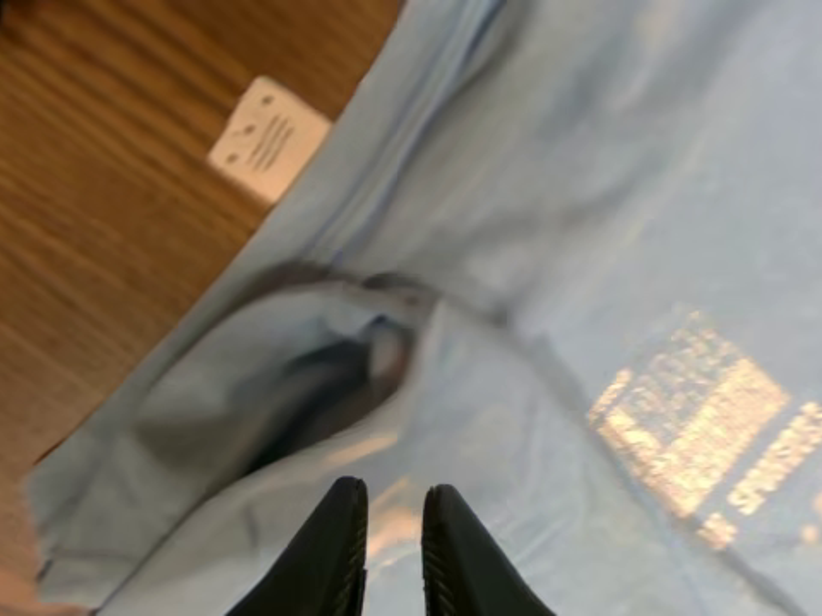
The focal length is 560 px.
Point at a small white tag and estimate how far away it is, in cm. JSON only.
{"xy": [278, 129], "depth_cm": 14.6}
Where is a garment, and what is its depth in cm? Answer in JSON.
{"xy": [639, 177], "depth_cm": 16.0}
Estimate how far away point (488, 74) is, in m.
0.149
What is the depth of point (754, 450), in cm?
18.7
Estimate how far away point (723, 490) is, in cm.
19.0
